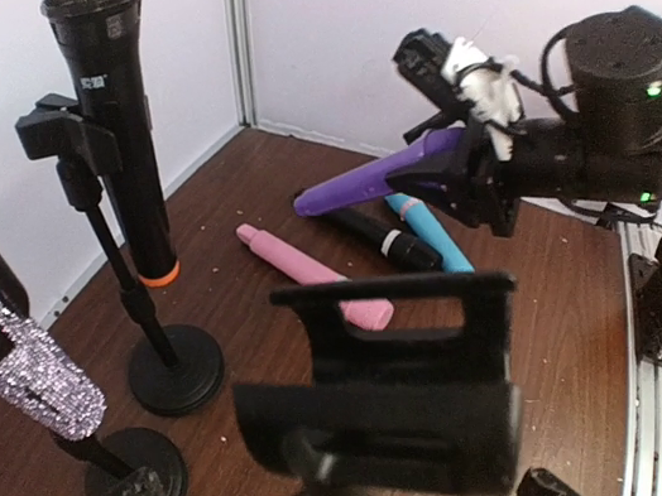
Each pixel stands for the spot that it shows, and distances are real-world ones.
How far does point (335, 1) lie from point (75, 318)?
60.9cm

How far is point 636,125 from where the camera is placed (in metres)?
0.174

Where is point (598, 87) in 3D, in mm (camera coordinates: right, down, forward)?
(127, -79, 167)

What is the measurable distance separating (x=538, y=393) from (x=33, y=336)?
45.9cm

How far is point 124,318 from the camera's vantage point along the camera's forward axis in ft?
1.572

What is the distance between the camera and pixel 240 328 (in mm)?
473

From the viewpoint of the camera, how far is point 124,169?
0.214 m

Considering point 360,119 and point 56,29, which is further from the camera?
point 360,119

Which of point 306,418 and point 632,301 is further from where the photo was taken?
point 632,301

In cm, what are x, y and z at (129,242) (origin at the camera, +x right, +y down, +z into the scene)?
(-13.6, -0.5, 26.7)

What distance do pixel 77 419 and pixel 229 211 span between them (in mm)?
460

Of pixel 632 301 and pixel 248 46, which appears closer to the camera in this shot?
pixel 632 301

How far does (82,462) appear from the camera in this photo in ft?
1.144

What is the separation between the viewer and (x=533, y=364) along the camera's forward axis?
1.431ft

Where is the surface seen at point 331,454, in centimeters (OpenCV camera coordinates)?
(0.0, 3.6, 6.7)

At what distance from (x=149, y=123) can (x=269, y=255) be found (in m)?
0.314

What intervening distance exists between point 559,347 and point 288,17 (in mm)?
661

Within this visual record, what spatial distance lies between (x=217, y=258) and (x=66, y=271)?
0.222 meters

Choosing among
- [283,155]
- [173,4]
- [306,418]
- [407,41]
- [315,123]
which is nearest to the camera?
[306,418]

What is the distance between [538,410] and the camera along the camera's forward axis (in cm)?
39.6

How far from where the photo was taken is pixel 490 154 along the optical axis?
10.11 inches

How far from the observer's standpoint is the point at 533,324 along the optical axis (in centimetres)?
47.5

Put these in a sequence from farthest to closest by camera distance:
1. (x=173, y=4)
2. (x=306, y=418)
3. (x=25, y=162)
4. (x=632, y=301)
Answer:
(x=173, y=4) > (x=632, y=301) > (x=25, y=162) > (x=306, y=418)
